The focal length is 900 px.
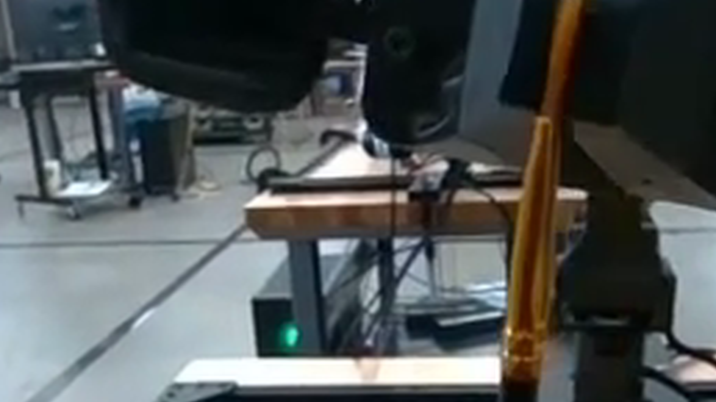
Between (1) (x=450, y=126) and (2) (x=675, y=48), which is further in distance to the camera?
(1) (x=450, y=126)

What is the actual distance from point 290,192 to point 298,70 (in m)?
1.624

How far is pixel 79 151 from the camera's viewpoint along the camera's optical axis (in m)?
5.631

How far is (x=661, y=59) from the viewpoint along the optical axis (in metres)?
0.083

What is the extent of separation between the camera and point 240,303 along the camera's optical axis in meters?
3.715

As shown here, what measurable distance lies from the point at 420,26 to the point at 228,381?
0.709 metres

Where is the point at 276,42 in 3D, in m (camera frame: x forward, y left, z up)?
(0.173, 0.015, 0.029)

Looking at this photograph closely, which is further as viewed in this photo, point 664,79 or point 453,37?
point 453,37

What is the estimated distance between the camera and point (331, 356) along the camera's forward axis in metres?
1.857

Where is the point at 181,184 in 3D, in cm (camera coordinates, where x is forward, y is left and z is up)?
(543.4, 102.5, 8.3)

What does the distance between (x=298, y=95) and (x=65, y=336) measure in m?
3.524

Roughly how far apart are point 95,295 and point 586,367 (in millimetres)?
3548

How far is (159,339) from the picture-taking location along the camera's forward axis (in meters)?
3.364

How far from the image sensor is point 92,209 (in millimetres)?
5367

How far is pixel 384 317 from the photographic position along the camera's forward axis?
7.763 ft

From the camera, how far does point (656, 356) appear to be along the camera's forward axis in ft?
2.581

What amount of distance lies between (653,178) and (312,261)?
1.642 metres

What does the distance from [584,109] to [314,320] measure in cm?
170.9

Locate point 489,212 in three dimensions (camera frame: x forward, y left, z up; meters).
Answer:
(1.610, -0.238, -0.022)

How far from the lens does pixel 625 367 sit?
2.243 feet
